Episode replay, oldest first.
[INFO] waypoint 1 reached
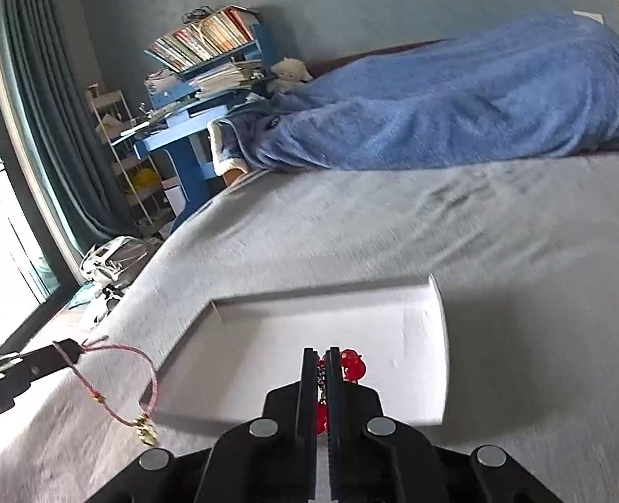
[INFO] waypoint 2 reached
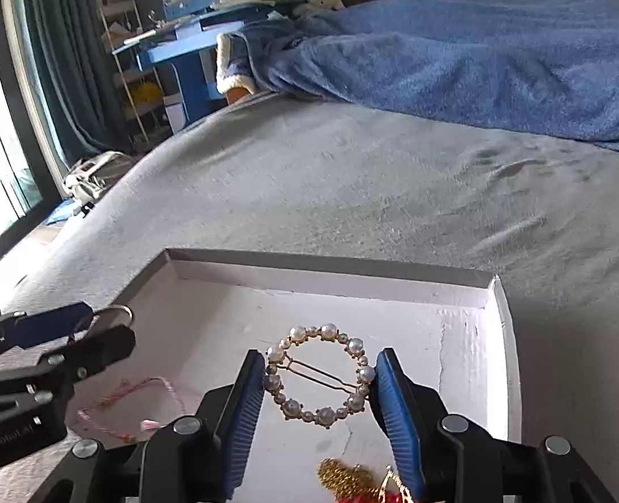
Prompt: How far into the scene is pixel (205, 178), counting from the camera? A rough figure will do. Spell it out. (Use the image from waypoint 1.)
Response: Two hundred six centimetres

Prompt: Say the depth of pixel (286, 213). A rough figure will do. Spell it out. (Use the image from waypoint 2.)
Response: Forty-one centimetres

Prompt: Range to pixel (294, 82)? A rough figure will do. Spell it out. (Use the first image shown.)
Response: One hundred fifty-six centimetres

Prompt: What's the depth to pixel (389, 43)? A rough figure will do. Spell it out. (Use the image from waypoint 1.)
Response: One hundred forty-five centimetres

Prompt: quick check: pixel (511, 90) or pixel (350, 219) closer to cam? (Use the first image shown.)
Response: Pixel (350, 219)

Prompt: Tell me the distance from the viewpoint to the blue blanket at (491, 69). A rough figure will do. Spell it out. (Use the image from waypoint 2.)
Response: Sixty-two centimetres

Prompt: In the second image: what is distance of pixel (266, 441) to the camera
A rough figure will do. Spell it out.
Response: Nineteen centimetres

